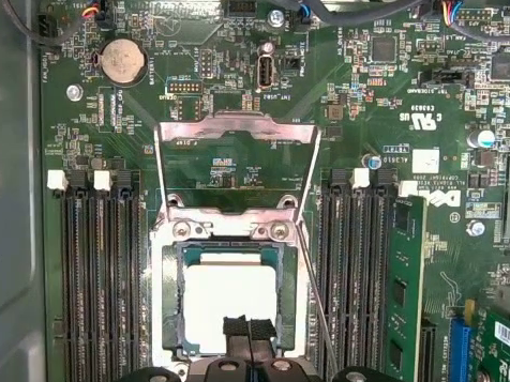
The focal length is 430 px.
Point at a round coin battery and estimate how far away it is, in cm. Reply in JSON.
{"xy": [123, 62], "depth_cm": 19.5}
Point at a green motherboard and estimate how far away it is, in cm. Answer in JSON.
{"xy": [398, 73], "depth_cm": 20.3}
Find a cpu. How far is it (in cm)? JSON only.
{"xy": [228, 300], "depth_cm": 20.0}
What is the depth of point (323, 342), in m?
0.211
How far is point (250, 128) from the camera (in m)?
0.154
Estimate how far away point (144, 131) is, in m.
0.203
